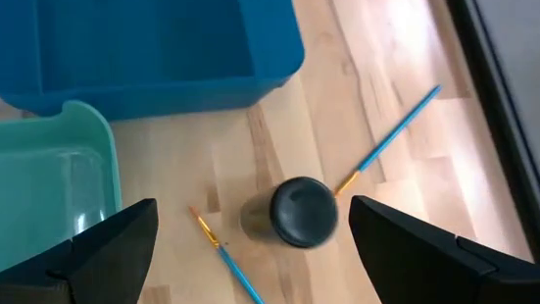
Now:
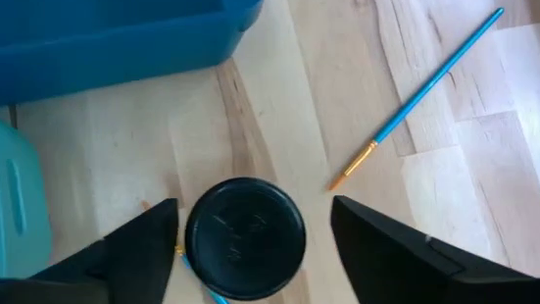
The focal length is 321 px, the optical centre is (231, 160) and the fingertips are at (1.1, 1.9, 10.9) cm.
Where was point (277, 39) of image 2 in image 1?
[290, 93]
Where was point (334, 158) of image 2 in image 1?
[329, 181]
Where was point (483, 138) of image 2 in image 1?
[430, 174]
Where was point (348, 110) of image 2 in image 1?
[339, 147]
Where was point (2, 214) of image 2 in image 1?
[119, 199]
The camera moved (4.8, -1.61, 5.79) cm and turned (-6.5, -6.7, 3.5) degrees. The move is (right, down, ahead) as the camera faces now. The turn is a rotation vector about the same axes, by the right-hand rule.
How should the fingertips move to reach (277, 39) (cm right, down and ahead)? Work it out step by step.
In image 1: (290, 93)
Lens distortion: small
Without the rotation = (290, 93) rotated by (6.5, 6.7, -3.5) degrees = (327, 46)
Shift in x = 327 - 277 = 50 px
Pixels from centre = 327 - 231 = 96 px
Depth = (focal length * move right - pixels from centre * move ahead) / shift = (321 * 4.8 - 96 * 5.79) / 50 = (1540.8 - 555.84) / 50 = 984.96 / 50 = 19.7 cm
Right of the camera = (x - centre x) * depth / focal length = (277 - 231) * 19.7 / 321 = 2.8 cm
Down from the camera = (y - centre y) * depth / focal length = (39 - 160) * 19.7 / 321 = -7.4 cm
Offset = (right, down, depth) - fingertips = (2.8, -7.4, 19.7) - (1.1, 1.9, 10.9) = (1.7, -9.3, 8.8) cm
Would the fingertips close on that exact spot? no
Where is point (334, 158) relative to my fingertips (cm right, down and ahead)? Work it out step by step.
In image 1: (329, 181)
Lens distortion: small
Without the rotation = (329, 181) rotated by (6.5, 6.7, -3.5) degrees = (372, 137)
Shift in x = 372 - 334 = 38 px
Pixels from centre = 372 - 231 = 141 px
Depth = (focal length * move right - pixels from centre * move ahead) / shift = (321 * 4.8 - 141 * 5.79) / 38 = (1540.8 - 816.39) / 38 = 724.41 / 38 = 19.1 cm
Right of the camera = (x - centre x) * depth / focal length = (334 - 231) * 19.1 / 321 = 6.1 cm
Down from the camera = (y - centre y) * depth / focal length = (158 - 160) * 19.1 / 321 = -0.1 cm
Offset = (right, down, depth) - fingertips = (6.1, -0.1, 19.1) - (1.1, 1.9, 10.9) = (5.0, -2.0, 8.2) cm
Would the fingertips close on that exact spot? no
